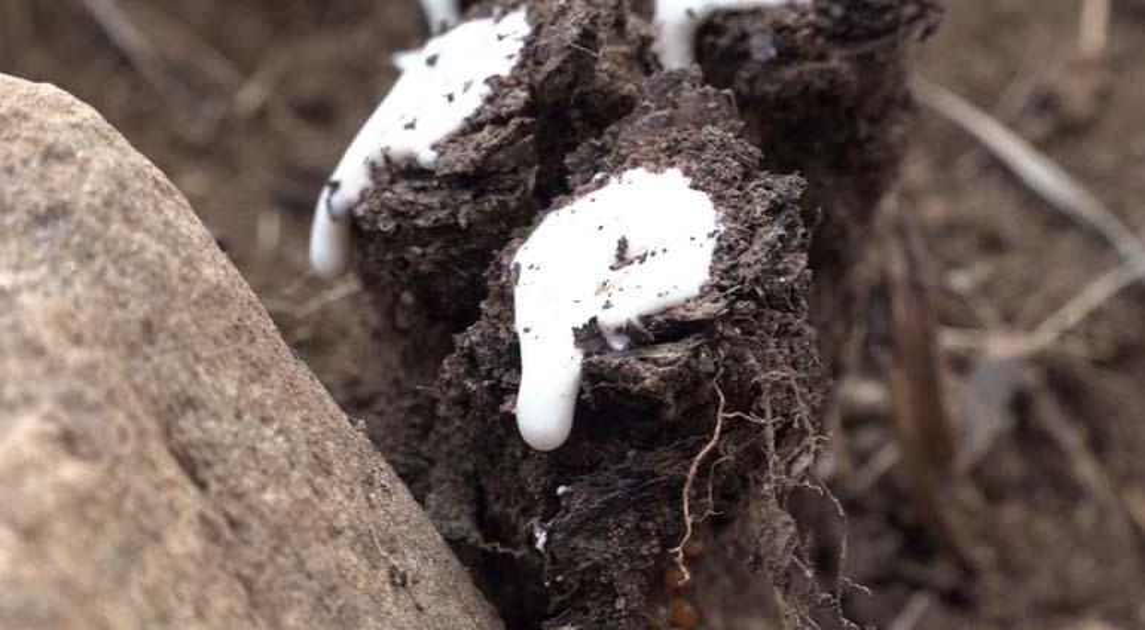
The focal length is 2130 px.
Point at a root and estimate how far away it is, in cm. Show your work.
Position in the image: (724, 458)
Edge pixels: (674, 562), (772, 375)
Size in pixels = sqrt((772 - 674)^2 + (562 - 375)^2) = 211 px
Physical size: about 1.6 cm
Depth = focal length * physical size / size in pixels = 2130 * 1.6 / 211 = 16.2 cm
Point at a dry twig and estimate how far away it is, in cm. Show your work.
Position in the image: (1029, 165)
Edge pixels: (913, 79), (1142, 251)
Size in pixels = sqrt((1142 - 913)^2 + (251 - 79)^2) = 286 px
Physical size: about 3.7 cm
Depth = focal length * physical size / size in pixels = 2130 * 3.7 / 286 = 27.6 cm
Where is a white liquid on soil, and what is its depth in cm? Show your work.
Position in the image: (602, 281)
Edge pixels: (519, 427), (683, 174)
Size in pixels = sqrt((683 - 519)^2 + (427 - 174)^2) = 302 px
Physical size: about 2.3 cm
Depth = focal length * physical size / size in pixels = 2130 * 2.3 / 302 = 16.2 cm
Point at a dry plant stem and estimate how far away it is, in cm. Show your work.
Position in the image: (918, 382)
Edge pixels: (888, 198), (965, 563)
Size in pixels = sqrt((965 - 888)^2 + (563 - 198)^2) = 373 px
Physical size: about 4.1 cm
Depth = focal length * physical size / size in pixels = 2130 * 4.1 / 373 = 23.4 cm
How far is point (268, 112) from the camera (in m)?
0.301
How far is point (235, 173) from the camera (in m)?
0.293
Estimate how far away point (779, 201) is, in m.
0.167
